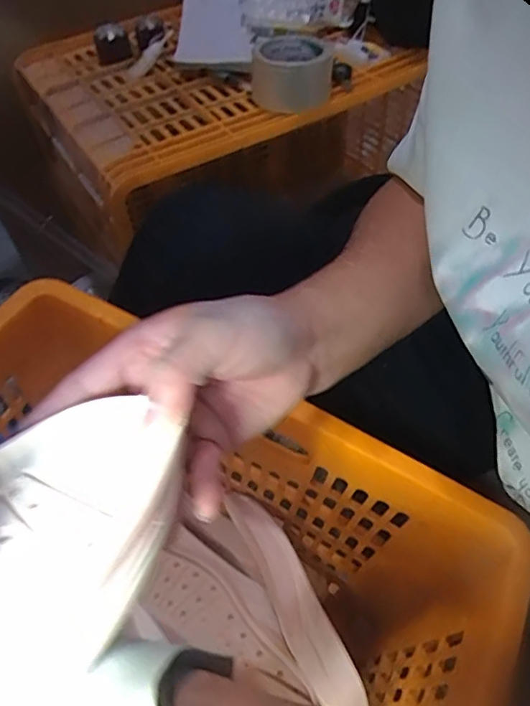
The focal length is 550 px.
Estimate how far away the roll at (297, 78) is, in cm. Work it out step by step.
Edges: (251, 73), (332, 73)
Real span ~ 9.9 cm
Apparent span = 332 - 251 = 81 px
Depth = focal length * real span / apparent span = 550 * 9.9 / 81 = 67.2 cm
